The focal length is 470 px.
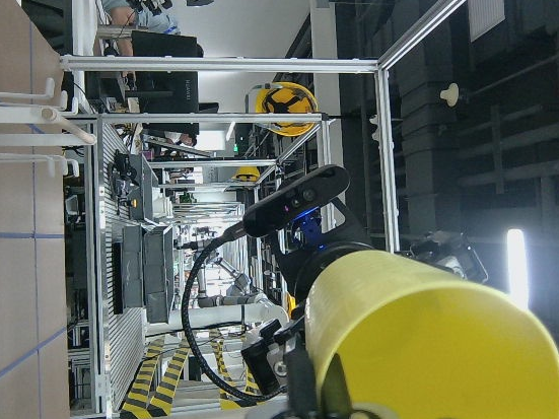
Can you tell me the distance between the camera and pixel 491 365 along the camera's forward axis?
0.557 feet

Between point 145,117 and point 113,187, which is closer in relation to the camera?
point 145,117

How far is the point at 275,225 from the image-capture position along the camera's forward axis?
34.8 cm

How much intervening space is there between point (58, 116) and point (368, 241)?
445 millimetres

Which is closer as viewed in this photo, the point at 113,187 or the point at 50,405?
the point at 50,405

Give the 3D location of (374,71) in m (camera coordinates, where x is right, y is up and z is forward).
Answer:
(0.290, 0.420, 1.437)

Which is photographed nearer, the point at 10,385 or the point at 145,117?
the point at 10,385

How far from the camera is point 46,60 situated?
1.14 m

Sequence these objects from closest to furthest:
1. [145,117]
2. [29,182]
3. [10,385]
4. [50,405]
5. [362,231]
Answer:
1. [362,231]
2. [10,385]
3. [29,182]
4. [50,405]
5. [145,117]

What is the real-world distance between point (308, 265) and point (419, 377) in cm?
13.1

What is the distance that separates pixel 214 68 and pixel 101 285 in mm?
930

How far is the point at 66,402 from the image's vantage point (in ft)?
3.92

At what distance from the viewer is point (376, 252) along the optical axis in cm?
20.4

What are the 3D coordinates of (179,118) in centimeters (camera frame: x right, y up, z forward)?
(-39.2, 35.6, 183.4)

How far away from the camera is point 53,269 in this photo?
113.4 cm

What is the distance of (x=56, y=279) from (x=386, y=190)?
95.9 cm

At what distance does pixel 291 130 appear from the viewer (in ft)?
6.53

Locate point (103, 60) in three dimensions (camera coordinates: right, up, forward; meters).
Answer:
(-0.474, 0.403, 1.270)

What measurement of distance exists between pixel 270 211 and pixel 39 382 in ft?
2.98

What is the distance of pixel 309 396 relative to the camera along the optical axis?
0.13 meters

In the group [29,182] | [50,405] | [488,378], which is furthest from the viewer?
[50,405]

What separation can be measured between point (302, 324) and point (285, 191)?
4.57 inches

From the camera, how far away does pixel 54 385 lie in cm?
110.6
